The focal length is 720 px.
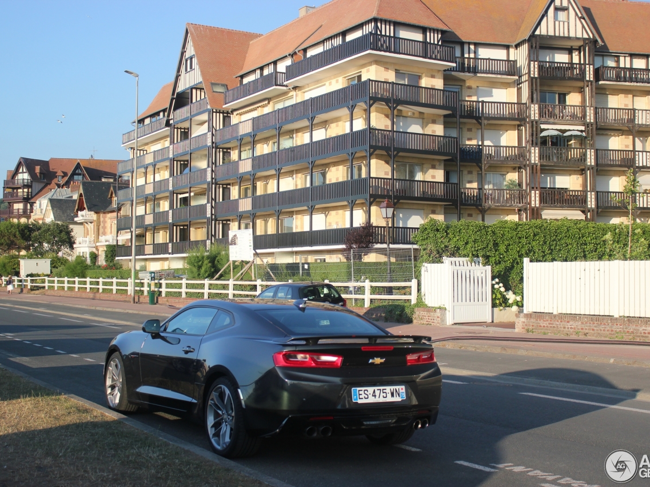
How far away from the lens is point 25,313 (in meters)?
32.5

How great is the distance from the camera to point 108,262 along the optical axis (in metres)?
77.0

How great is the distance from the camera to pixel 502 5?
49.6m

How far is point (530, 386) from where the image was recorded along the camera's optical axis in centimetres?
1163

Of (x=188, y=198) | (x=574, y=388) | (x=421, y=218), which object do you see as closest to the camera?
(x=574, y=388)

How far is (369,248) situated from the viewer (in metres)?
37.8

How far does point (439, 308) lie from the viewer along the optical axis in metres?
22.7

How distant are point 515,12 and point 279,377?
4835 centimetres

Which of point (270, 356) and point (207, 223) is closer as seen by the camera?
point (270, 356)

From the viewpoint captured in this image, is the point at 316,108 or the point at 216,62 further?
the point at 216,62

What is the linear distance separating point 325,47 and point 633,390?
121ft

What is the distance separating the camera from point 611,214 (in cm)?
4743

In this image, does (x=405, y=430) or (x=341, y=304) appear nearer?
(x=405, y=430)

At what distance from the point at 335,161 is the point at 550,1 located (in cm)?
1706

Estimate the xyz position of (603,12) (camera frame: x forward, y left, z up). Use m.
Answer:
(51.71, -19.89, 16.51)

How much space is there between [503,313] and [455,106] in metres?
21.6

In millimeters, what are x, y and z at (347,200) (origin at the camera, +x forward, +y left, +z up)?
(40910, -1290, 2421)

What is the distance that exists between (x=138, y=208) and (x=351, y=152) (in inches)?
1489

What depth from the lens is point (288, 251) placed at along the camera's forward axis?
4621cm

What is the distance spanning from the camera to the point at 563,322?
61.9ft

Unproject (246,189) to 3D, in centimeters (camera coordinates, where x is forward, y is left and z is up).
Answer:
(5358, 584, 398)

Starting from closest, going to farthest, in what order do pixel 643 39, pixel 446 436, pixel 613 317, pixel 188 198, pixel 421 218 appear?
pixel 446 436 < pixel 613 317 < pixel 421 218 < pixel 643 39 < pixel 188 198

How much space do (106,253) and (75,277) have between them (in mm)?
25715
